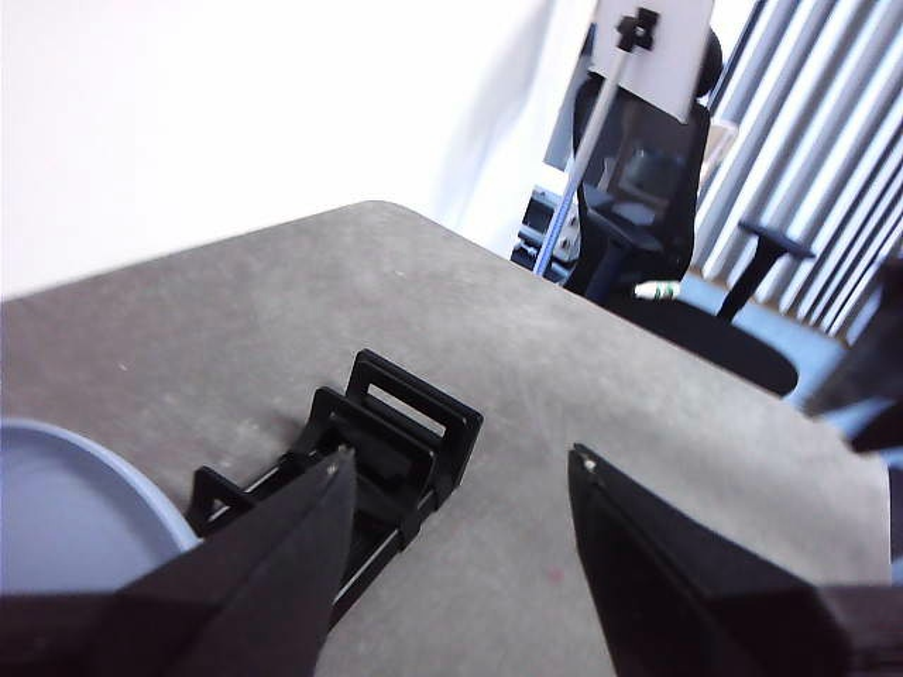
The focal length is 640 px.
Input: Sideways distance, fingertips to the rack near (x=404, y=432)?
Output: Approximately 4.6 cm to the left.
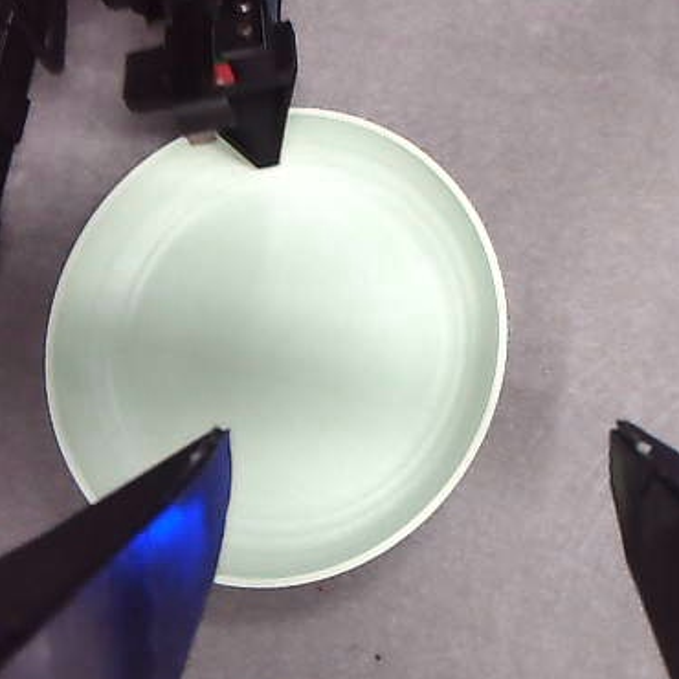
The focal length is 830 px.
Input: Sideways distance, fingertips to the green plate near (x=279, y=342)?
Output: Approximately 6.2 cm to the left.
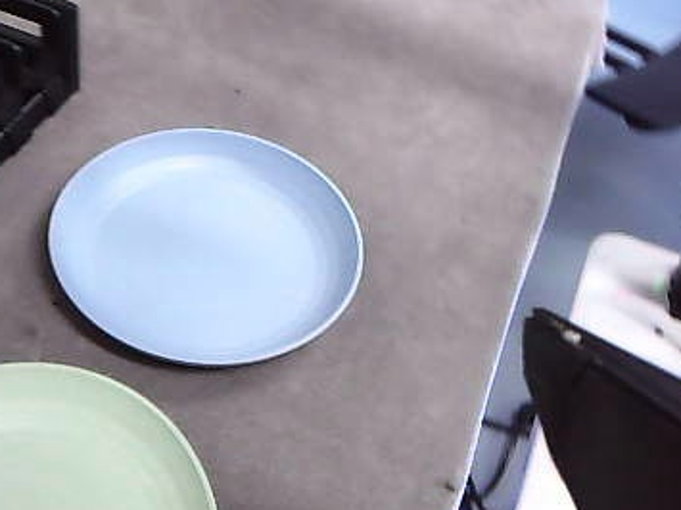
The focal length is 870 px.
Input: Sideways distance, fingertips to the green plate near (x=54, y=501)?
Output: Approximately 8.9 cm to the left.
